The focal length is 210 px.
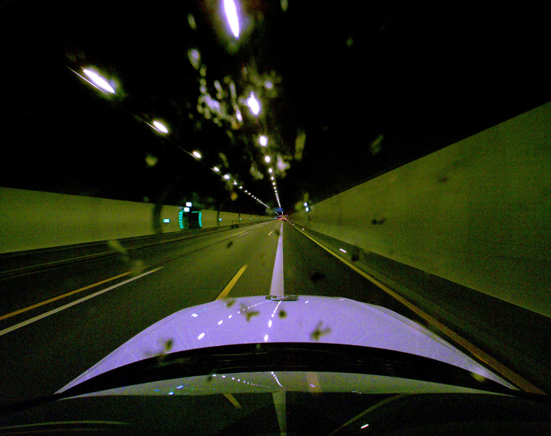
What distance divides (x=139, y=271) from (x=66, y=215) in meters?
10.8

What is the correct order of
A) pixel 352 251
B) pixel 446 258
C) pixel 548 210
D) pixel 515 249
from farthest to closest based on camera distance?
pixel 352 251 > pixel 446 258 > pixel 515 249 > pixel 548 210

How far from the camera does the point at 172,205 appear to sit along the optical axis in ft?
77.6

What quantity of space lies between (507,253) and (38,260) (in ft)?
38.0

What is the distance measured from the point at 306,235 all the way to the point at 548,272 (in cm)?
1503

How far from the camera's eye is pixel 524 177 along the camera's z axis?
3323mm

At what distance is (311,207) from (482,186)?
74.4ft

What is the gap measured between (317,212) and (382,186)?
14863mm

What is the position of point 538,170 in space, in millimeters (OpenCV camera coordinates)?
(3950, -687, 3135)

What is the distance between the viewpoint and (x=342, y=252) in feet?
27.8

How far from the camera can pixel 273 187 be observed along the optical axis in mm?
43168

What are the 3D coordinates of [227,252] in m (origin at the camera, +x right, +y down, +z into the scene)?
(-2.32, 1.58, 9.27)

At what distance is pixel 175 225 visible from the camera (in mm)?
24862

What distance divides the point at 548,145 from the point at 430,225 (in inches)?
107

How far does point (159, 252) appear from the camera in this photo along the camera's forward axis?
31.2 ft

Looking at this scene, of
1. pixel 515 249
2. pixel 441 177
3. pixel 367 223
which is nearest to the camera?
pixel 515 249

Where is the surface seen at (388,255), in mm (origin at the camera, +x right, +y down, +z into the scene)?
(3762, 1315, 7075)

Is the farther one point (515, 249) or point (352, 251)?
point (352, 251)

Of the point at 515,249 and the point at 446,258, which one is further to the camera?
the point at 446,258

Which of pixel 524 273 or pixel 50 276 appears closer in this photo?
pixel 524 273

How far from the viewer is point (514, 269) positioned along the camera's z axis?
3365 mm

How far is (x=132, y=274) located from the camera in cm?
572

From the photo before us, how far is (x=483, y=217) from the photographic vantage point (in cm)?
403
